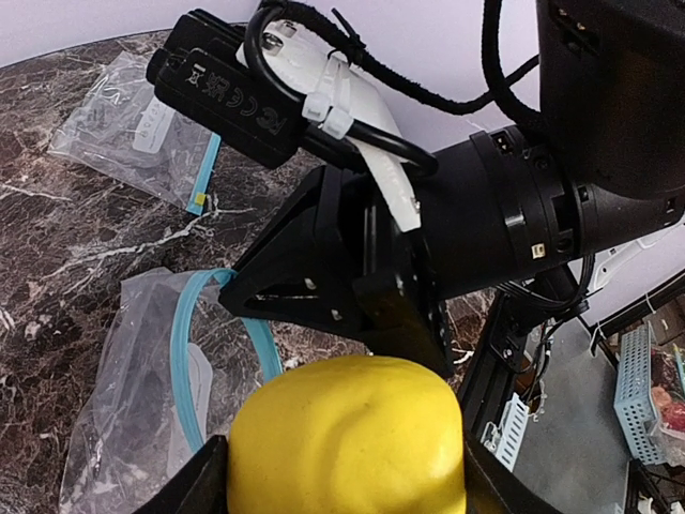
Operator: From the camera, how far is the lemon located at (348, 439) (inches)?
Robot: around 2.9 inches
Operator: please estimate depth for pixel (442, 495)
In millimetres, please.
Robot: around 70 millimetres
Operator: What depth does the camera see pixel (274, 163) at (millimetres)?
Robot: around 108 millimetres
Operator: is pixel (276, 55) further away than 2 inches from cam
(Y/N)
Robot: Y
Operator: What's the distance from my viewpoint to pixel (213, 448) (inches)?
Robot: around 3.2 inches
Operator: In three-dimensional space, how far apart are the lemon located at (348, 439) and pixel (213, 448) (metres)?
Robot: around 0.036 metres
